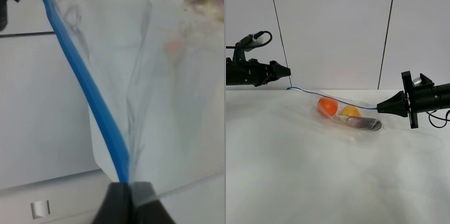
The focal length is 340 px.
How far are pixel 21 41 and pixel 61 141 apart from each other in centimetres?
26.6

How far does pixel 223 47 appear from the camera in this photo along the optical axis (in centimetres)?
33.0

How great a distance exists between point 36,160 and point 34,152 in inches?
0.98

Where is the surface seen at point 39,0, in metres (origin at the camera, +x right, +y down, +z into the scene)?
(-0.151, -0.233, 0.738)

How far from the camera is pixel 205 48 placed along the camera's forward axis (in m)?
0.35

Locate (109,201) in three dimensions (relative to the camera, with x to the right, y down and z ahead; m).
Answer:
(-0.001, 0.026, 0.100)

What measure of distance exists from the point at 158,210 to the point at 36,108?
75.8cm

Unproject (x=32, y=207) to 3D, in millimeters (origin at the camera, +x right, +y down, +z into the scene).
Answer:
(-325, 394, 1425)

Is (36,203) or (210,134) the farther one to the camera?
(36,203)

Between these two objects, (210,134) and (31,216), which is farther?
(31,216)

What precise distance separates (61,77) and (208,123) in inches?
20.17

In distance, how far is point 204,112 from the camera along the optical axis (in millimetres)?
372

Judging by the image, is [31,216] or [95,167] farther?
[31,216]

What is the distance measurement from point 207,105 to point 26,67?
1.708ft

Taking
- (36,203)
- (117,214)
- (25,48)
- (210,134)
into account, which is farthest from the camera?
(36,203)

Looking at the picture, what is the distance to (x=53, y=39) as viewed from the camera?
2.564ft

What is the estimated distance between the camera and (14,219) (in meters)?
1.42

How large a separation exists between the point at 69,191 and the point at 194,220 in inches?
41.41

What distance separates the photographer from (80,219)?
4.940 ft

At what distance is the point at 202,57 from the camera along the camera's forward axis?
0.36m

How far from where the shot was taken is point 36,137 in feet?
2.80

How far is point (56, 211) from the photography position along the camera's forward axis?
4.791 feet

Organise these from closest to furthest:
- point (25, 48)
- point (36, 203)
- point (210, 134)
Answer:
point (210, 134), point (25, 48), point (36, 203)
